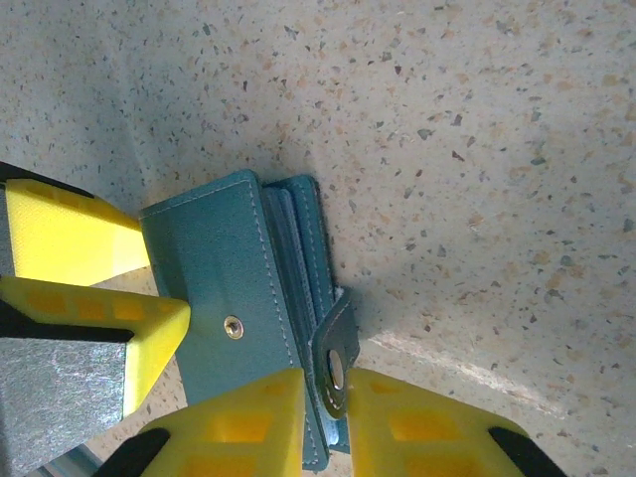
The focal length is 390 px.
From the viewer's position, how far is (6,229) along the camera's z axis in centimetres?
15.0

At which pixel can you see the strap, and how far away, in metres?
(336, 363), 0.113 metres

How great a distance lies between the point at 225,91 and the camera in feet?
0.497

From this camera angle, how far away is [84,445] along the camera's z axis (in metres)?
0.263

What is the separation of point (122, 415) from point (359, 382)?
9.0cm

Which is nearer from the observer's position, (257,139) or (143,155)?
(257,139)

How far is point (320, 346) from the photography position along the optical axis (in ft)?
0.345

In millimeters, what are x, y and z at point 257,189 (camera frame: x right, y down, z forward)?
(-20, -17, 128)

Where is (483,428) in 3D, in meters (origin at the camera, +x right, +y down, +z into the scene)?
(0.026, 0.030, 0.062)

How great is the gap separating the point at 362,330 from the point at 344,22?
0.336 feet

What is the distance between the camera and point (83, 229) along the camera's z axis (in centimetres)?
16.4

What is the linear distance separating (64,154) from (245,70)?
135mm

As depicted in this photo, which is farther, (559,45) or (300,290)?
(300,290)

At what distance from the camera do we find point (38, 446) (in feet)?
0.370

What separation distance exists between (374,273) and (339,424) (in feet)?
0.179

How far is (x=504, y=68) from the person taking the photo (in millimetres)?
103

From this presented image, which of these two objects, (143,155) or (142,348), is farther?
(143,155)

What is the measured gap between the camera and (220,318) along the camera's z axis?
14.4 cm
